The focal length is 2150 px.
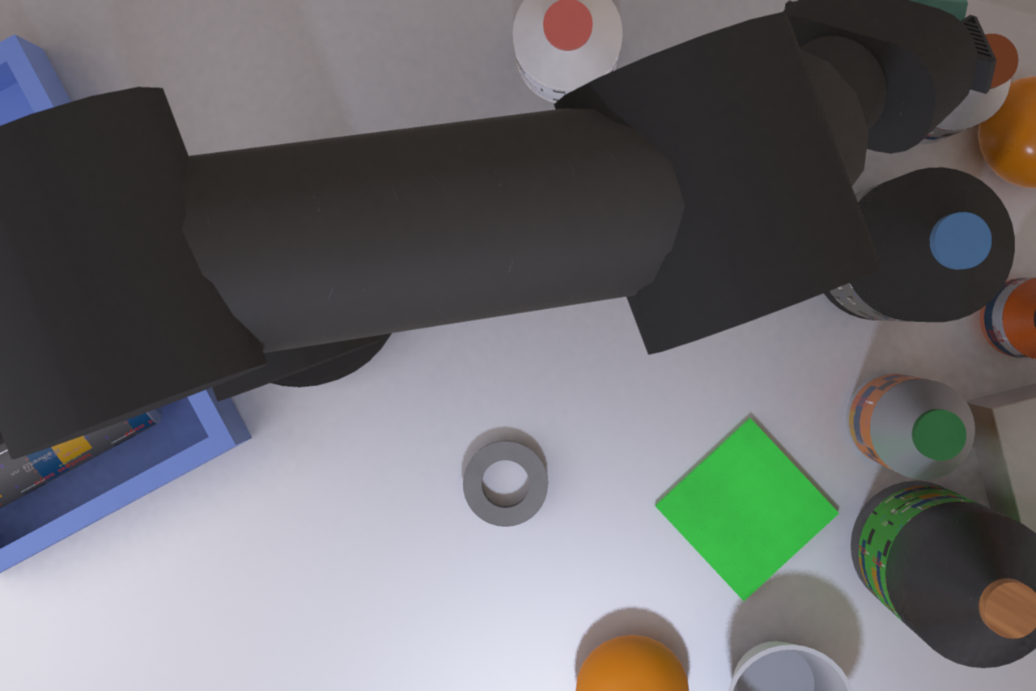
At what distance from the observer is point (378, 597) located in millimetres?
1456

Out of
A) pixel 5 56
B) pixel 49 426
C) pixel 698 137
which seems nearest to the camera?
pixel 49 426

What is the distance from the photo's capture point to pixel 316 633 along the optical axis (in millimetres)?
1457

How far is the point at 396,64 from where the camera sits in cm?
145.0

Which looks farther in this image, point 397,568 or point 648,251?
point 397,568

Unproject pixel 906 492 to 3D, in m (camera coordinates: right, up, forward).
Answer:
(0.252, -0.095, 1.390)

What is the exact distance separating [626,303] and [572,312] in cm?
3.7

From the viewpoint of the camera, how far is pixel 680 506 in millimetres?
1443

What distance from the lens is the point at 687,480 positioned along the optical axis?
144.2 centimetres

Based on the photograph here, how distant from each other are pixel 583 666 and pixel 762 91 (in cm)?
64.3

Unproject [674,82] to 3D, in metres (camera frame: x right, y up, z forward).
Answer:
(0.062, 0.104, 0.849)

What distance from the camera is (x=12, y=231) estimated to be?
77.1 centimetres

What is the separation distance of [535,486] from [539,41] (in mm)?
304

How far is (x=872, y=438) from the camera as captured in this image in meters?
1.33

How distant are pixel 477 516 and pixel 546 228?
2.037 ft

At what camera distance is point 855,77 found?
96.6 centimetres
